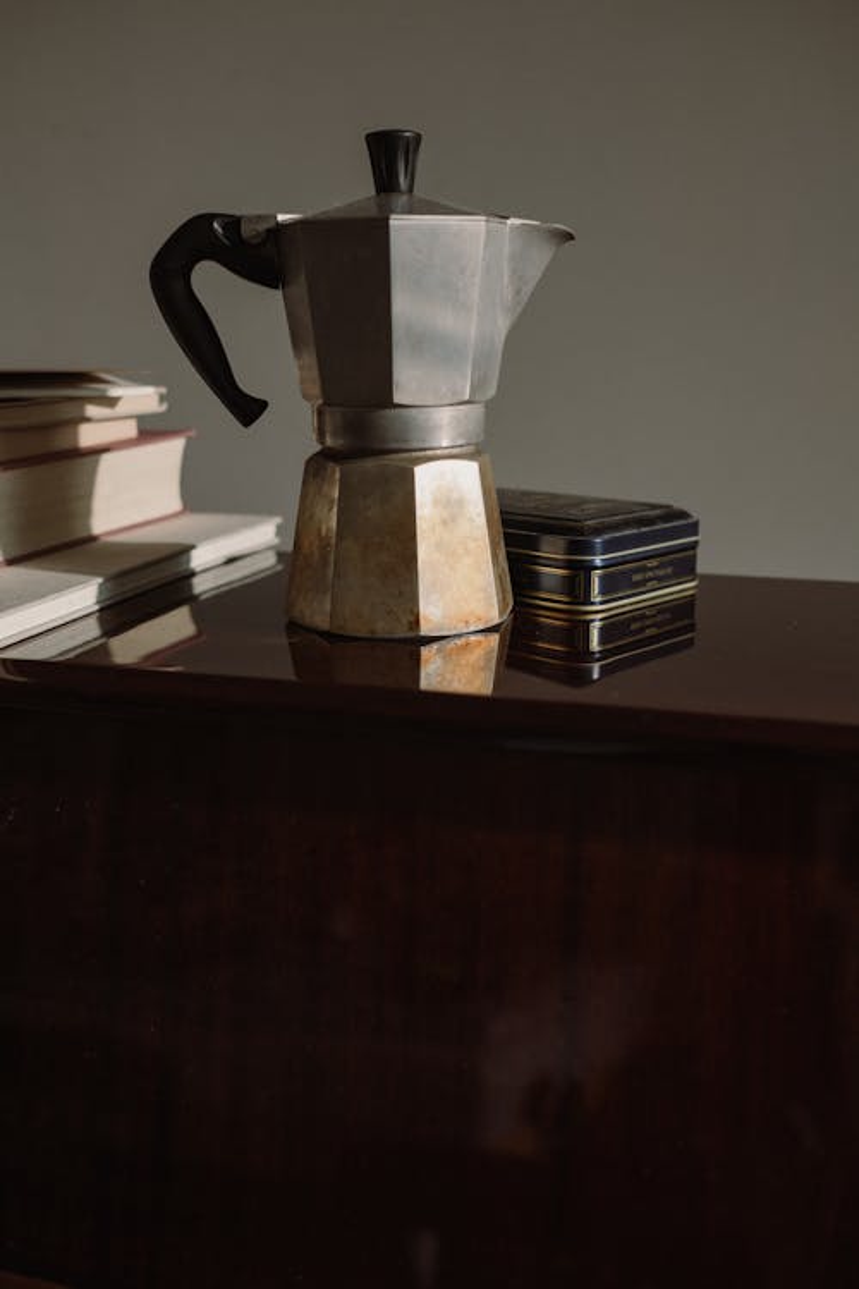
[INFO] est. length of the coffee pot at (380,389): 21.4 cm.
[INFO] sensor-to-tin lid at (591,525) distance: 87.7 cm.
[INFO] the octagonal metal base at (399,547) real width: 8.9 cm.
